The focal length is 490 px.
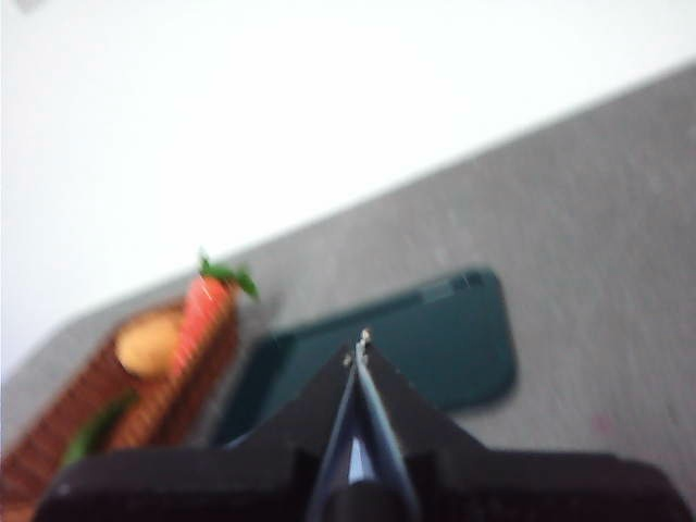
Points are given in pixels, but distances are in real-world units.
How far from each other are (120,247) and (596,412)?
2.686ft

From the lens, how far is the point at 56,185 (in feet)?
2.710

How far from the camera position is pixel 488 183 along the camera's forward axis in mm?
632

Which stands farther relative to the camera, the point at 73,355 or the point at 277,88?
the point at 73,355

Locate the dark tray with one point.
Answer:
(435, 343)

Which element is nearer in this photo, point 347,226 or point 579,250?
point 579,250

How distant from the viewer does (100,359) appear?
55.6 centimetres

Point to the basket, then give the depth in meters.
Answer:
(131, 402), 0.539 meters

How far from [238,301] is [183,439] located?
248 mm

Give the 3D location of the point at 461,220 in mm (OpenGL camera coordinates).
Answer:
(124, 47, -581)

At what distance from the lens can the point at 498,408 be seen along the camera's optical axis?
32.5cm

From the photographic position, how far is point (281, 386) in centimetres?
45.1

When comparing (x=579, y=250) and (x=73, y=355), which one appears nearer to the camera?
(x=579, y=250)

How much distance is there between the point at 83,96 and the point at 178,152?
6.22 inches

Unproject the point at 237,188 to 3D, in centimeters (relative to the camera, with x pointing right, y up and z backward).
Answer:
(-19.3, 11.5, -79.5)

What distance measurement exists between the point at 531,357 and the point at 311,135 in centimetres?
50.3

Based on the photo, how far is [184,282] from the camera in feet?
2.800

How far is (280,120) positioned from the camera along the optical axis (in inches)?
28.79

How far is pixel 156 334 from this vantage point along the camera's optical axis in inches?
20.90
